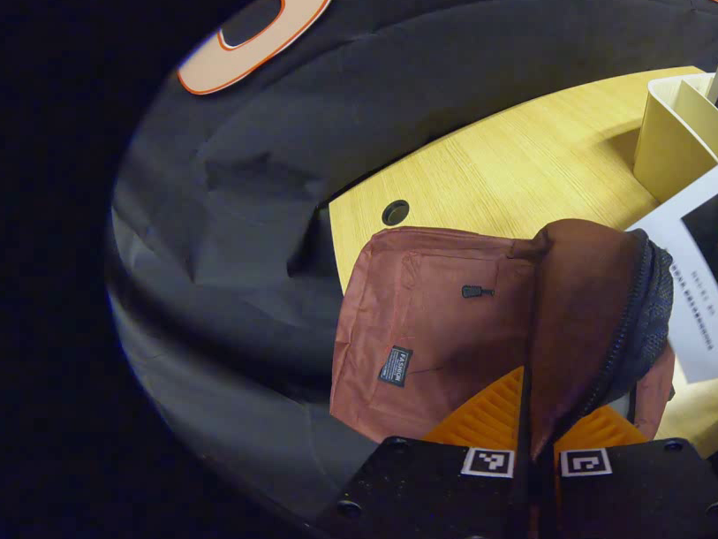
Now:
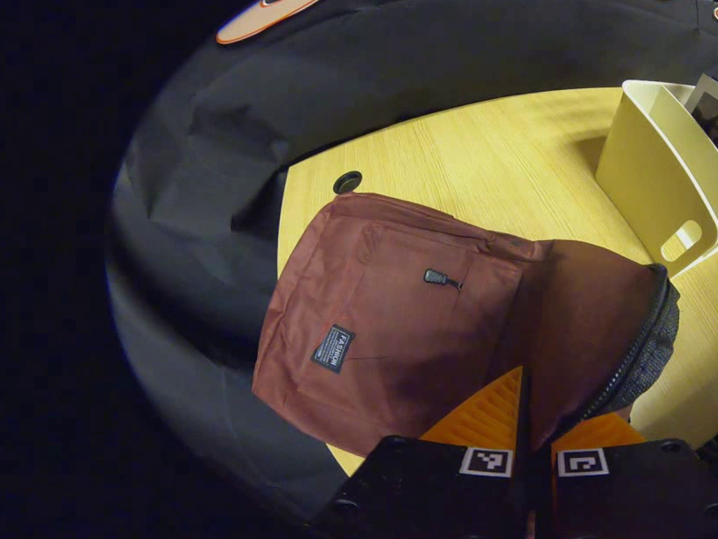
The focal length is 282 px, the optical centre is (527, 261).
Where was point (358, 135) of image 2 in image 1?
[391, 162]
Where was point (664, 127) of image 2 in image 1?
[693, 124]
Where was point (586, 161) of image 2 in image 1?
[622, 158]
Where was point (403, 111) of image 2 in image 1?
[431, 132]
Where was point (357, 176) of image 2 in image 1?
[402, 204]
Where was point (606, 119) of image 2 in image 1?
[631, 113]
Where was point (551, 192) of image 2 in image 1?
[596, 195]
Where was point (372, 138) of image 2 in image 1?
[406, 163]
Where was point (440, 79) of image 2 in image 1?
[460, 96]
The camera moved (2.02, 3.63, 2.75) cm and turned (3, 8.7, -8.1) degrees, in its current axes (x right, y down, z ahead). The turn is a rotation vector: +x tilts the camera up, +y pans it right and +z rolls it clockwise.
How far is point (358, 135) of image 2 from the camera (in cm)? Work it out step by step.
Same point in image 1: (391, 162)
Lens distortion: too large to triangulate
Estimated depth ~ 43.9 cm
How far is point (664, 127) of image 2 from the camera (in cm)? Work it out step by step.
Same point in image 1: (693, 124)
Lens distortion: too large to triangulate
Estimated depth ~ 34.1 cm
